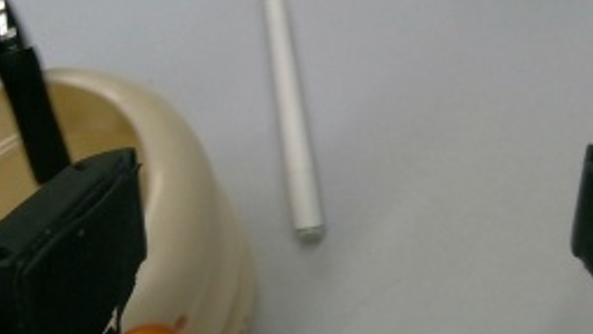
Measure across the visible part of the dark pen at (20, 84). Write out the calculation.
Real size ~ 1.0 cm
Opposite edges: (3, 90), (42, 77)
Size in the image = sqrt((42 - 3)**2 + (90 - 77)**2) = 41 px
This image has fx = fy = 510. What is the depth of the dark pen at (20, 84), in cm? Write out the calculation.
Depth = focal length * real size / size in the image = 510 * 1.0 / 41 = 12.4 cm
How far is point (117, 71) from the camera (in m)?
0.275
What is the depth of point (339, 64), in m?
0.270
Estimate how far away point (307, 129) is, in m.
0.250
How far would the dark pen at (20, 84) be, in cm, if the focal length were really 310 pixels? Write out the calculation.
Depth = focal length * real size / size in the image = 310 * 1.0 / 41 = 7.6 cm
